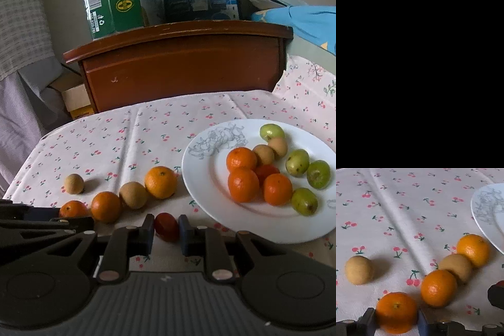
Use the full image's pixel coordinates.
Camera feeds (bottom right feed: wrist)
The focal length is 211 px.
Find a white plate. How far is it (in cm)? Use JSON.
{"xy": [491, 208], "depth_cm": 25.9}
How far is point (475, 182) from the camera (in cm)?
32.1
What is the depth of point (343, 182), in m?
0.32
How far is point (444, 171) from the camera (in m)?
0.34
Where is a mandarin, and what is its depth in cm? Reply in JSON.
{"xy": [396, 311], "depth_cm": 14.2}
